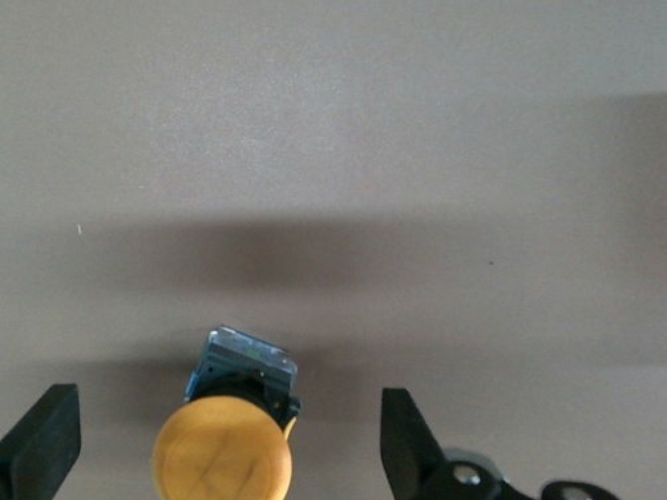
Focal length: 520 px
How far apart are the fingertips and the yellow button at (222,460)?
approx. 0.027 metres
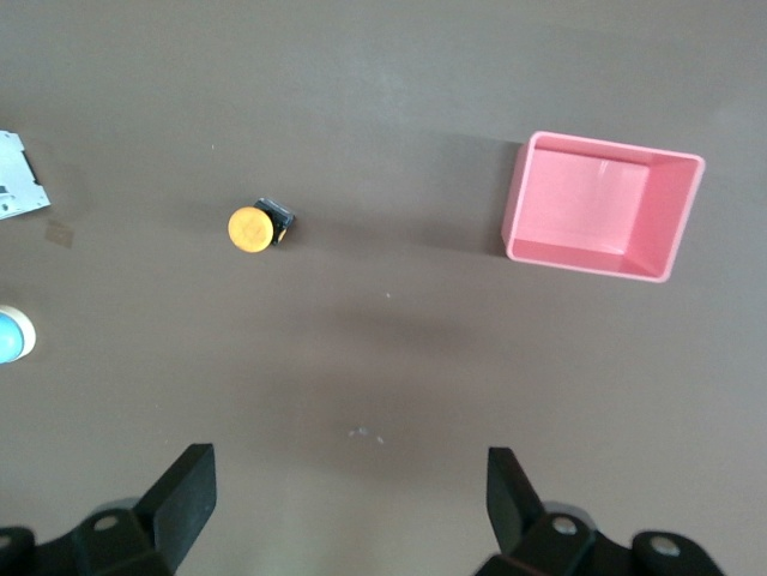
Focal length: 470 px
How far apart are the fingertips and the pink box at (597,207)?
approx. 0.389 metres
